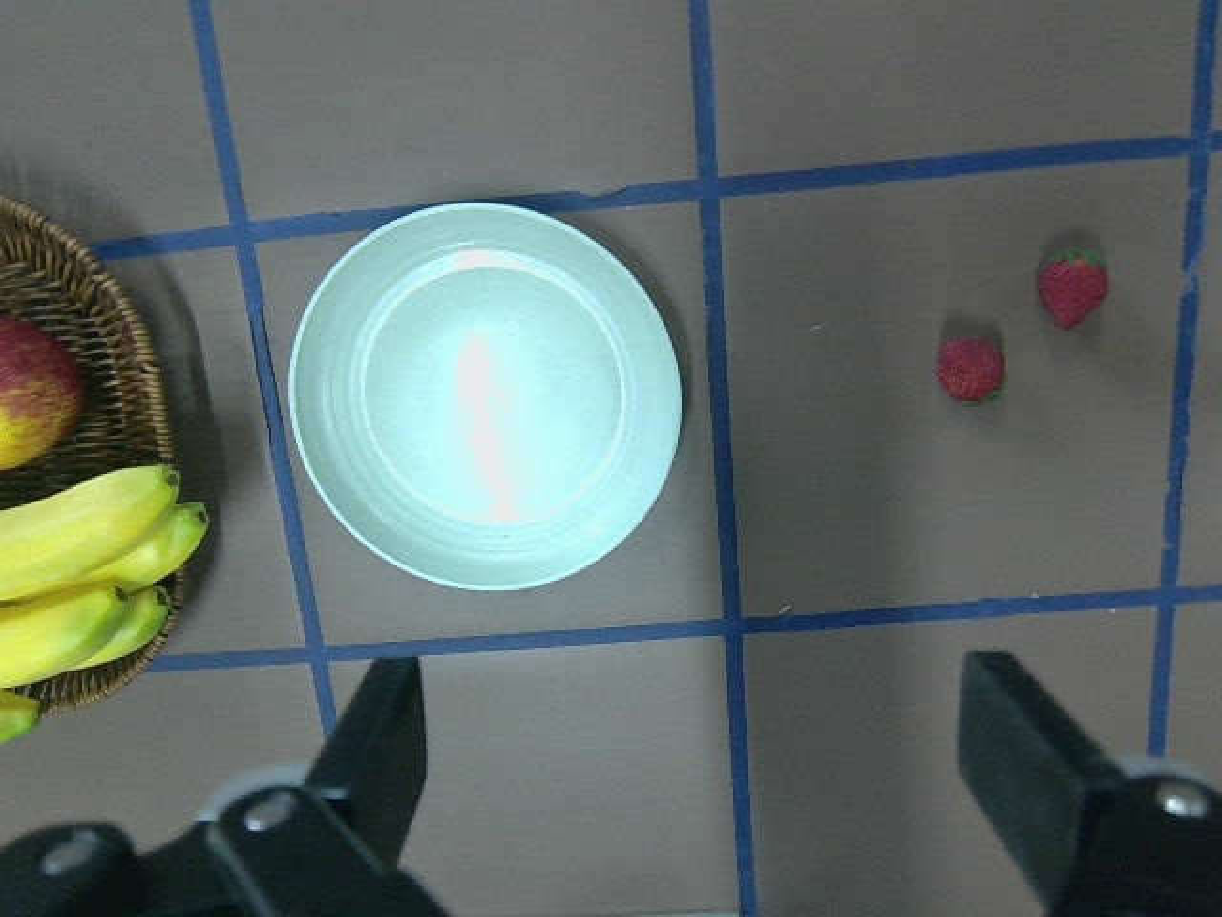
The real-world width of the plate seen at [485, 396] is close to 20 cm.
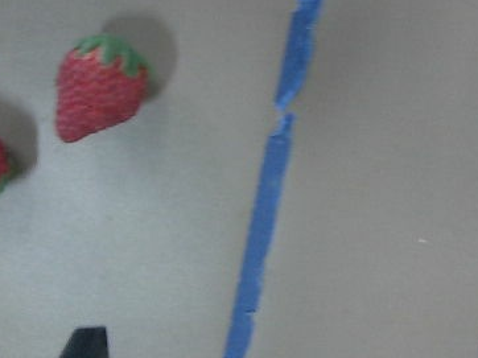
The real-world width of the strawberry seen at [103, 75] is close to 3 cm.
